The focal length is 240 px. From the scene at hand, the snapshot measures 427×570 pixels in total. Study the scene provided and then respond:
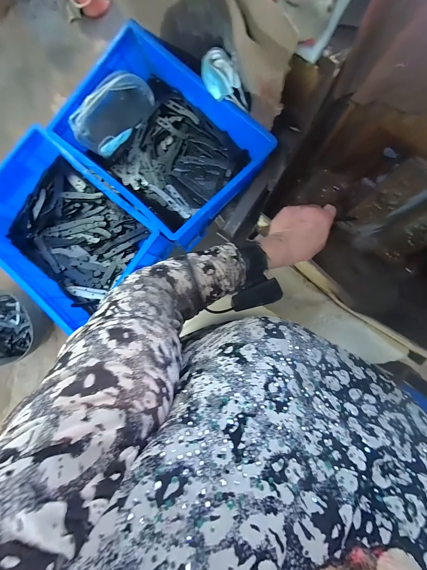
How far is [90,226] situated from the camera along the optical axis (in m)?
0.626

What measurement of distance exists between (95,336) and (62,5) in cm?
213.9

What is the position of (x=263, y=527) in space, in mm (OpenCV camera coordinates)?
(24, 116, 116)

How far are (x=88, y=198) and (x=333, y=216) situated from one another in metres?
0.568

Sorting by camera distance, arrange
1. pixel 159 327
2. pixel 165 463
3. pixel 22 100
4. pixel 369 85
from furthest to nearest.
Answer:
pixel 22 100, pixel 369 85, pixel 159 327, pixel 165 463

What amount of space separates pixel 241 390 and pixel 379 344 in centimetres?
49.5

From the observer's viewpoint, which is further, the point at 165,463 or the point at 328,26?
the point at 328,26

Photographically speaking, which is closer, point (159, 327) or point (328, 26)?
point (159, 327)

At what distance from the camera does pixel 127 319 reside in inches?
8.21

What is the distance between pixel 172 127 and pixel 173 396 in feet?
2.103

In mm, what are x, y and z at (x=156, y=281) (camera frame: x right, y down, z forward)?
(-62, -4, 265)

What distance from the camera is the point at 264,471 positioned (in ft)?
0.437

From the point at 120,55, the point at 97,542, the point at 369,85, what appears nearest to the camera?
the point at 97,542

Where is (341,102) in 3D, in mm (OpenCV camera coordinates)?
(225, -320, 426)

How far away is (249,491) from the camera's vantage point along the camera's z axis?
0.124 metres

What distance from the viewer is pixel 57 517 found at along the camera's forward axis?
0.088 meters

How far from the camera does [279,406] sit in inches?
6.50

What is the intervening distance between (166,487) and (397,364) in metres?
0.696

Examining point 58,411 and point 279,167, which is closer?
point 58,411

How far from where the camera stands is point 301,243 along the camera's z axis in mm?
357

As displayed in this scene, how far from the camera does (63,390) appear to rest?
14.7 centimetres

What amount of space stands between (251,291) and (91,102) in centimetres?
56.3

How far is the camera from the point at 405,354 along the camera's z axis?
0.512 m
